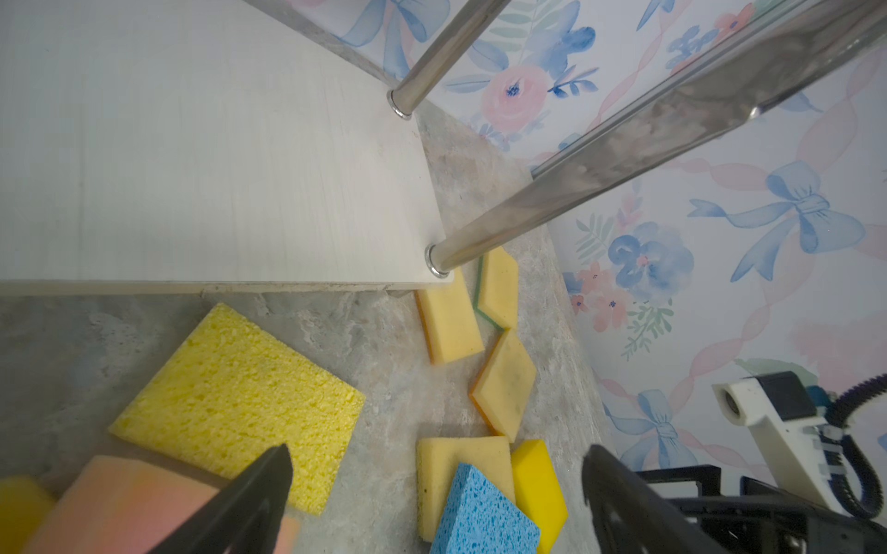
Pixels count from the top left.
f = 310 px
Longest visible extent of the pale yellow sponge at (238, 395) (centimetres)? 11.9 cm
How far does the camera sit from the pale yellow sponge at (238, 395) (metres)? 0.187 m
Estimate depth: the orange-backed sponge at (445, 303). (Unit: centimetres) 33.7 cm
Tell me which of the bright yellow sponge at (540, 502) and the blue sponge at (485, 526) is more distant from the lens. the bright yellow sponge
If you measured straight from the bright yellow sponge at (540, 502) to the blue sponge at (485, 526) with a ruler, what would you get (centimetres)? 10.8 cm
